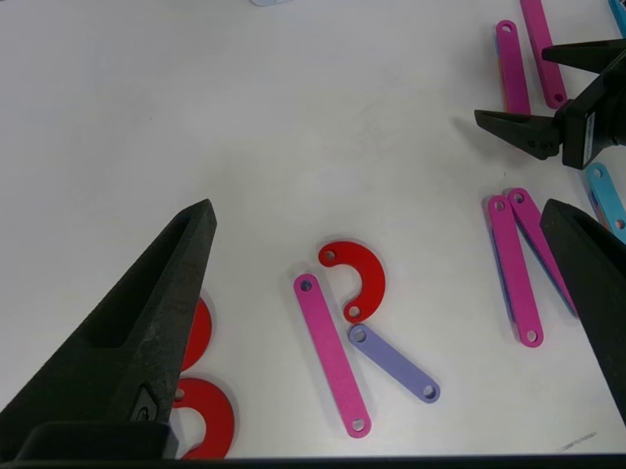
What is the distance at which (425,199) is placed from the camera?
0.36 meters

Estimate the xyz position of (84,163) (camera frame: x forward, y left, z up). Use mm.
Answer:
(367, 190, 59)

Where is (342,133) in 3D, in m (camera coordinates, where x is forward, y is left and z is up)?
(0.373, -0.027, 0.090)

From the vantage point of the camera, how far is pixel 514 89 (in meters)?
0.38

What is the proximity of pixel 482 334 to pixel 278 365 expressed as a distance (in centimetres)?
16.9

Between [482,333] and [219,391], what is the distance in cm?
21.6

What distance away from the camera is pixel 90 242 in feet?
1.16

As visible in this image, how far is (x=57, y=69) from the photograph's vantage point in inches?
15.17

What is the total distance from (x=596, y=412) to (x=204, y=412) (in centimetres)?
31.7

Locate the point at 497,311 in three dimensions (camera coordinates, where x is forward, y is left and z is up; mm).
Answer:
(345, -157, -66)

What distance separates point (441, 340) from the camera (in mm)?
340

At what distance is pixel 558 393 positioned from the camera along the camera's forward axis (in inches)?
13.09

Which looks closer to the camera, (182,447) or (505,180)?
(182,447)

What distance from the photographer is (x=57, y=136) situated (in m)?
0.37

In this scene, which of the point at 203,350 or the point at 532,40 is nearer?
the point at 203,350

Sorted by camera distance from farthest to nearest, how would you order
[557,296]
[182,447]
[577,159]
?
[557,296] > [182,447] > [577,159]

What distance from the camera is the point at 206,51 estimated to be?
15.28 inches

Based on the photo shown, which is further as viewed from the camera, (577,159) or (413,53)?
(413,53)

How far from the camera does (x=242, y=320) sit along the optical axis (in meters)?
0.34

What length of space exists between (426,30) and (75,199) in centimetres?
34.9

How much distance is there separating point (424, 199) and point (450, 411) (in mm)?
176

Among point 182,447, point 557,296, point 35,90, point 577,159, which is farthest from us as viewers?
point 35,90

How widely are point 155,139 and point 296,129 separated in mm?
120
